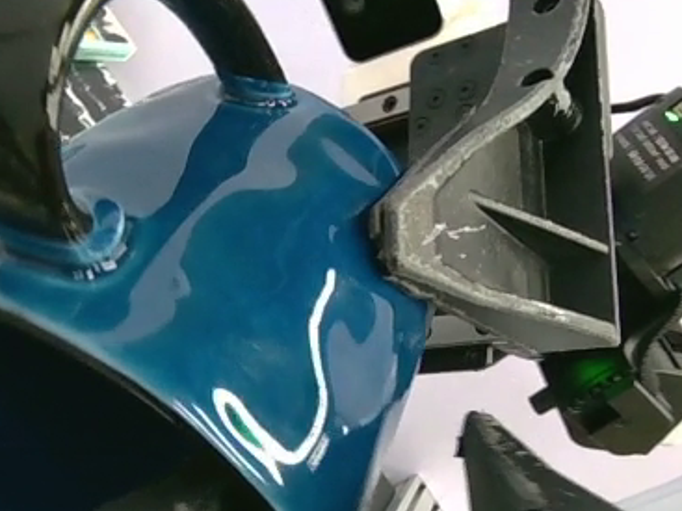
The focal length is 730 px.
[request] Find how much deeper the spot at (274,6) is than the spot at (249,196) in this image. Answer in a sentence.
[reply] How much farther the spot at (274,6) is than the spot at (249,196) from the camera: 73.5 cm.
[request] What distance separates the spot at (556,192) from the spot at (580,396)? Answer in a sentence.
[reply] As the crow flies, the spot at (556,192) to the spot at (580,396) is 13.8 cm.
[request] The spot at (396,469) is how far from the spot at (422,329)? Answer in a sentence.
[reply] A straight line from the spot at (422,329) to the spot at (396,469) would be 76.9 cm long.
[request] Depth of the spot at (422,329) from the viewer? Answer in a sentence.
[reply] From the viewpoint of this photo, the spot at (422,329) is 13.5 cm away.
